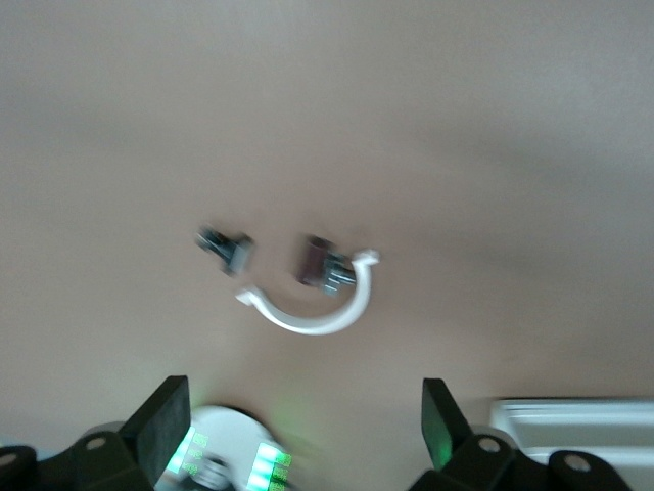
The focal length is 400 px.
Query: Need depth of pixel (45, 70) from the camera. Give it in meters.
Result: ~0.454m.
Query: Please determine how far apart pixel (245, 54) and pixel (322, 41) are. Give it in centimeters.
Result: ~8.5cm.
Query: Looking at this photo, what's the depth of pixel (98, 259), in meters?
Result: ~0.563m.
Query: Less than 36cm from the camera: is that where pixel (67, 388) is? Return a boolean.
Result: False
